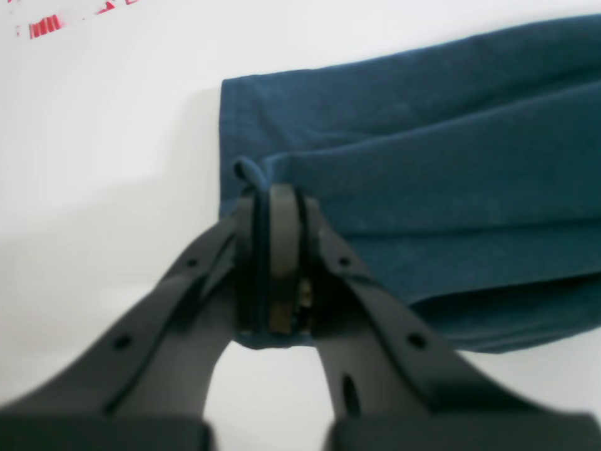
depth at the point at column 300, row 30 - 6.7 in
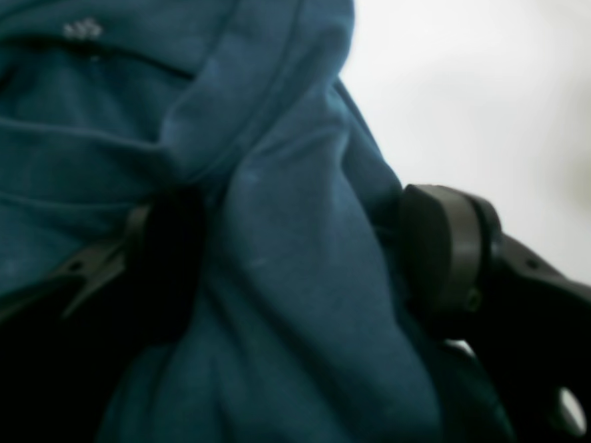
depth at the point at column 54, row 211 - 4.0 in
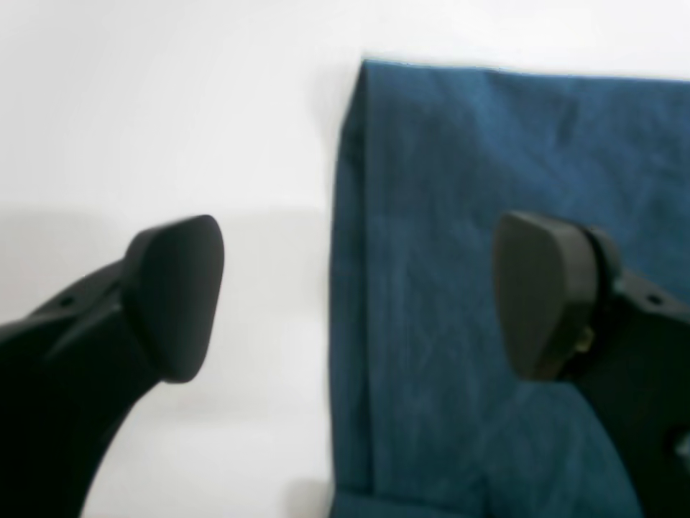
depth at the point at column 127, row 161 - 7.2 in
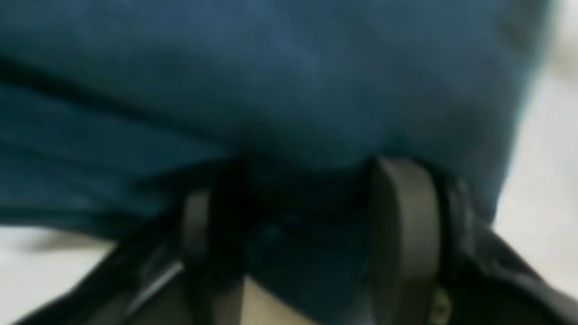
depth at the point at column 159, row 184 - 4.1 in
